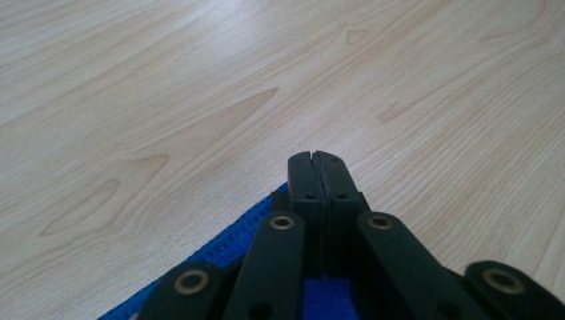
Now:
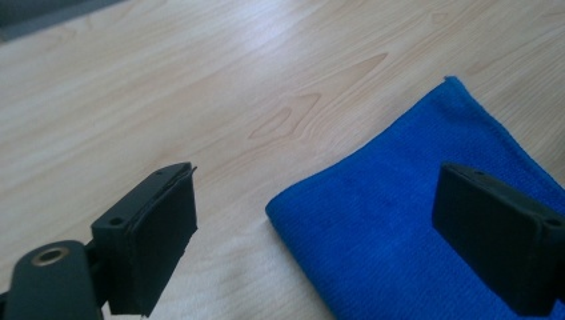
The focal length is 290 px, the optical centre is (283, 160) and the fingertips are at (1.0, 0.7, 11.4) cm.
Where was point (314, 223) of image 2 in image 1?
out of view
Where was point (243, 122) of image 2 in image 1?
[38, 205]
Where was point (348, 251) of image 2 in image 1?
out of view
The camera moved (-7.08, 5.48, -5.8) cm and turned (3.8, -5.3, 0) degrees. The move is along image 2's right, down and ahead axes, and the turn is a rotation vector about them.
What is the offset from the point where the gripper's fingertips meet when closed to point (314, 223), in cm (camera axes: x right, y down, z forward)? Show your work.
Match in image 1: out of view, so can't triangulate
Depth by eye ≈ 15.2 cm
Right of the camera = (x − centre x) × depth / focal length = (314 − 283) × 15.2 / 290 = 1.6 cm
Down from the camera = (y − centre y) × depth / focal length = (223 − 160) × 15.2 / 290 = 3.3 cm
Offset = (right, down, depth) − fingertips = (1.6, 3.3, 15.2) − (1.0, 0.7, 11.4) = (0.6, 2.6, 3.8) cm
Between the fingers? no
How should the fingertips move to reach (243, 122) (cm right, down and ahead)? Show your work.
Match in image 1: (38, 205)
Lens distortion: small
With the camera's turn undone = (38, 205) rotated by (-3.8, 5.3, 0) degrees = (78, 221)
Shift in x = 78 − 243 = -165 px
Pixels from centre = 78 − 283 = -205 px
Depth = (focal length × move right − pixels from centre × move ahead) / shift = (290 × (-7.08) − (-205) × (-5.8)) / (-165) = (-2053.2 − 1189) / (-165) = -3242.2 / (-165) = 19.6 cm
Right of the camera = (x − centre x) × depth / focal length = (243 − 283) × 19.6 / 290 = -2.7 cm
Down from the camera = (y − centre y) × depth / focal length = (122 − 160) × 19.6 / 290 = -2.6 cm
Offset = (right, down, depth) − fingertips = (-2.7, -2.6, 19.6) − (1.0, 0.7, 11.4) = (-3.7, -3.3, 8.2) cm
Between the fingers? no
